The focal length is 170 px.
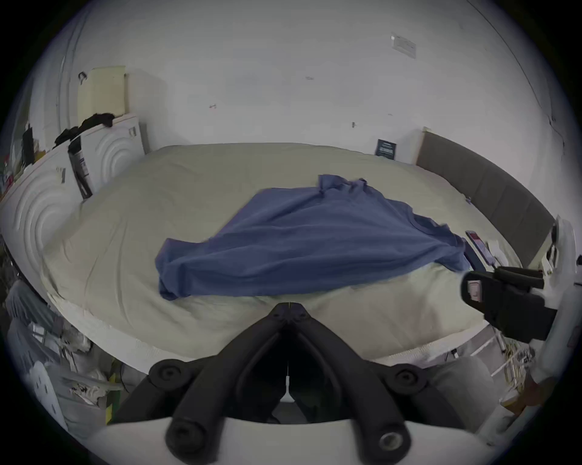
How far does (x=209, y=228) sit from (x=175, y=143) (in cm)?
120.4

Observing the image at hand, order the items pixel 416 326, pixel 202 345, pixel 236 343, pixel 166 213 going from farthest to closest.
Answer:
1. pixel 166 213
2. pixel 416 326
3. pixel 202 345
4. pixel 236 343

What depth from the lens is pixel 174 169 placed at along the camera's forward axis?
0.574m

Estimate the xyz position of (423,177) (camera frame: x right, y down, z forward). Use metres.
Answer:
(0.764, -0.321, 0.770)

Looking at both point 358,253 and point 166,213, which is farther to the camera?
point 166,213

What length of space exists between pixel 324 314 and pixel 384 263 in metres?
0.142

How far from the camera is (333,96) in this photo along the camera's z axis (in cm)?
87.9

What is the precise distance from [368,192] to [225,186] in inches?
16.34

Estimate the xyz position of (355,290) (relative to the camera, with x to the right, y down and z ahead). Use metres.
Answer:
(0.101, 0.091, 0.249)

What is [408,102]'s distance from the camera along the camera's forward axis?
2.740ft

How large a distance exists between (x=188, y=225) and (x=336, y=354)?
365 mm

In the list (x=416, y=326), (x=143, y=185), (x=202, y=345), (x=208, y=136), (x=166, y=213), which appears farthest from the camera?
(x=208, y=136)

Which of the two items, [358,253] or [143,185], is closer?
[358,253]

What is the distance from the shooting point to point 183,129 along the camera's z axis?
0.953m

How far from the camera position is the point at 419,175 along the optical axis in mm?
794

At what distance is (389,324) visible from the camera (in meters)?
0.207

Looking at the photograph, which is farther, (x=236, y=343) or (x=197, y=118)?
(x=197, y=118)

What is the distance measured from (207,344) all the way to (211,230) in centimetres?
21.6

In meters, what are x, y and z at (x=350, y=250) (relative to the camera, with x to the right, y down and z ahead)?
(0.098, 0.029, 0.274)

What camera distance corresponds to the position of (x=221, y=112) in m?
0.918

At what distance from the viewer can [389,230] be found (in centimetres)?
34.3

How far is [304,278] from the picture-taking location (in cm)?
24.5

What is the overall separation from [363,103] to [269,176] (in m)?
0.973
